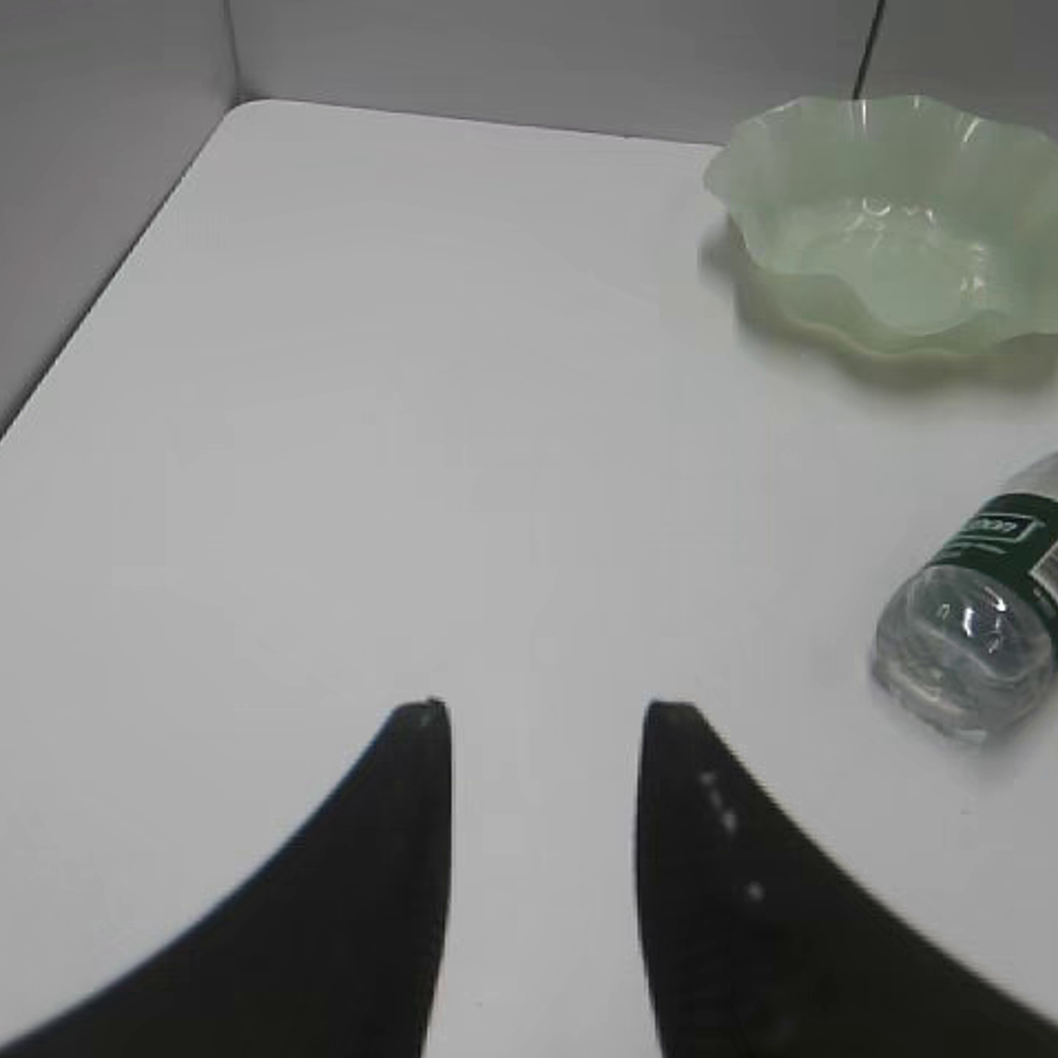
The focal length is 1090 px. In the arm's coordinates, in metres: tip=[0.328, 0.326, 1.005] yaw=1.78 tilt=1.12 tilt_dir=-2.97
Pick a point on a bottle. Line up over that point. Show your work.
Bottle: pixel (977, 631)
Where the gripper would land: below the image
Gap right in the image ≈ 0.172 m
Gap up in the image ≈ 0.172 m
Image right, in the arm's axes = (cos(yaw), sin(yaw)) = (cos(1.78), sin(1.78)) = (-0.208, 0.978)
Image up, in the arm's axes = (-sin(yaw), cos(yaw)) = (-0.978, -0.208)
Move = gap right × image right + gap up × image up = 0.172 × (-0.208, 0.978) + 0.172 × (-0.978, -0.208) = (-0.204, 0.132) m
Goal = tip + move = (0.328, 0.326) + (-0.204, 0.132) = (0.124, 0.458) m
Length of the move = √((-0.204)² + 0.132²) = 0.243 m
Lined up already (within 0.02 m)? 0.243 ≥ 0.02, so no
